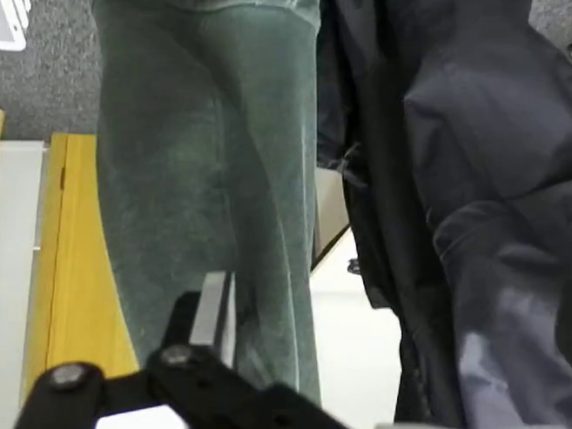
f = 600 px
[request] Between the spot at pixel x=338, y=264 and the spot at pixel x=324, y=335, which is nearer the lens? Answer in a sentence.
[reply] The nearer one is the spot at pixel x=338, y=264.
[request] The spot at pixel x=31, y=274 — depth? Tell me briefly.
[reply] Looks like 2.47 metres.
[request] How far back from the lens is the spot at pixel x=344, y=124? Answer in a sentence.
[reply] It's about 0.46 metres away.
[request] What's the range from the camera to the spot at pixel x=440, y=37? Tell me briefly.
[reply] 0.34 metres, roughly.
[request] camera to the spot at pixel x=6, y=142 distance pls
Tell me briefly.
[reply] Depth: 2.66 metres.
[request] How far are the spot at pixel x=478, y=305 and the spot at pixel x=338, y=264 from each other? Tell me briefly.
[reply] roughly 1.90 metres
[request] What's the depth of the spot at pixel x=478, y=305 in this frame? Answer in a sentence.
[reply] That's 0.33 metres.
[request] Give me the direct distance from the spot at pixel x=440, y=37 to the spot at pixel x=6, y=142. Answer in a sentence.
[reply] They're about 2.68 metres apart.
